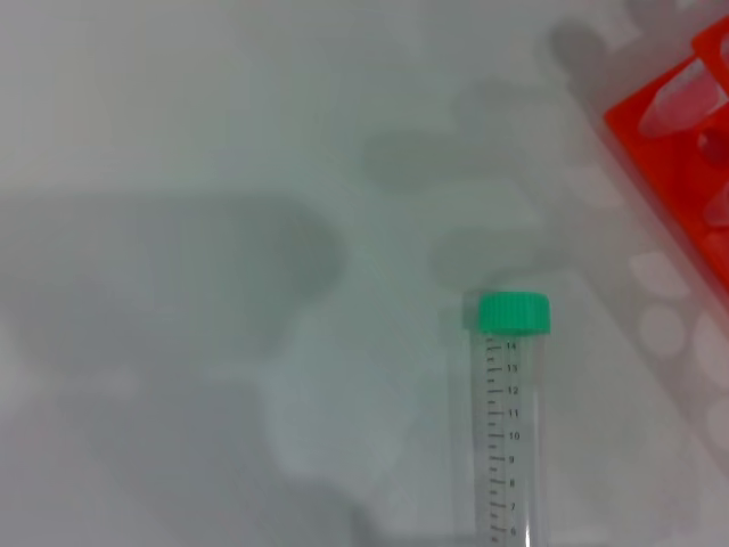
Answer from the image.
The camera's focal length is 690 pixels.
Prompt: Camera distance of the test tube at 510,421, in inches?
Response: About 7.7 in.

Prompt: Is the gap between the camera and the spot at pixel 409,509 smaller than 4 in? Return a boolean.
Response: false

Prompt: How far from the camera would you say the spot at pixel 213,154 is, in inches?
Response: I'd say 7.7 in.

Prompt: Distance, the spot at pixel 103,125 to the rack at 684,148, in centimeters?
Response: roughly 17.4 cm

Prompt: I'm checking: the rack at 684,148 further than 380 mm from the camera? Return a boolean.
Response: false

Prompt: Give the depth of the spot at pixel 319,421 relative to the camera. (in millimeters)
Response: Depth: 188 mm.

